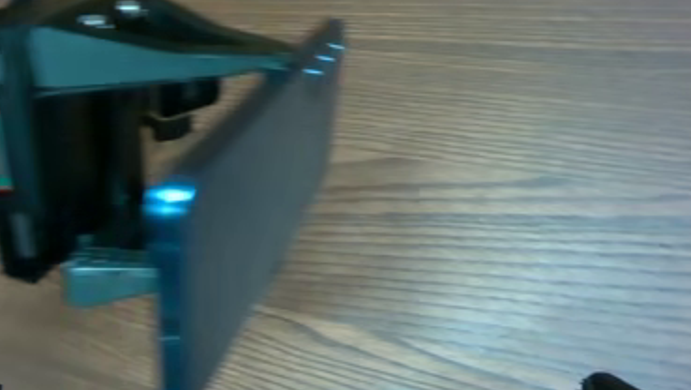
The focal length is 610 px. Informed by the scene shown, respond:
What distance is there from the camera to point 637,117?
40.2 cm

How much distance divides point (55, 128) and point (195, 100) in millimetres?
92

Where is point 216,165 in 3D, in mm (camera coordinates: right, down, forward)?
(-30, -7, 139)

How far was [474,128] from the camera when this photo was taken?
42.4cm

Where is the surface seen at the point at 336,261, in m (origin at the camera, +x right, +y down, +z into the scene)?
(-0.007, 0.045, 0.417)

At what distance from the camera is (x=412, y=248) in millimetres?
408

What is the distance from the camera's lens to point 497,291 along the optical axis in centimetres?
38.9

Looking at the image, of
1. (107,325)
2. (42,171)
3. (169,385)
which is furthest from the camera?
(107,325)

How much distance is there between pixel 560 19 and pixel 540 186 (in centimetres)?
12.3

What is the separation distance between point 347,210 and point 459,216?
0.249 ft

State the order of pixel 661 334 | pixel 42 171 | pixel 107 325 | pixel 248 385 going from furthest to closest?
pixel 107 325 → pixel 248 385 → pixel 661 334 → pixel 42 171

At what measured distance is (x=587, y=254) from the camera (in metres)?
0.384

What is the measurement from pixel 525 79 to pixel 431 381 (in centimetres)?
21.0

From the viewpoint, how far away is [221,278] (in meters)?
0.160

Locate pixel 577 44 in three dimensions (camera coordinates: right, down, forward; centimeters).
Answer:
(15.7, -10.3, 42.5)

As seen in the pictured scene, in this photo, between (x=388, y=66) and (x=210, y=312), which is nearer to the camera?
(x=210, y=312)

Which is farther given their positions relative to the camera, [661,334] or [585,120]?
[585,120]

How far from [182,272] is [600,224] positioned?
31.9cm

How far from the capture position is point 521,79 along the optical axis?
427 millimetres

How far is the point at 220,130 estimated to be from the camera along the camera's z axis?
150 millimetres

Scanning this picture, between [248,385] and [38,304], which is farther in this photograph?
[38,304]

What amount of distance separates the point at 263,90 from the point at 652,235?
0.295 meters

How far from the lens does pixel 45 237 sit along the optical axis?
22.2cm
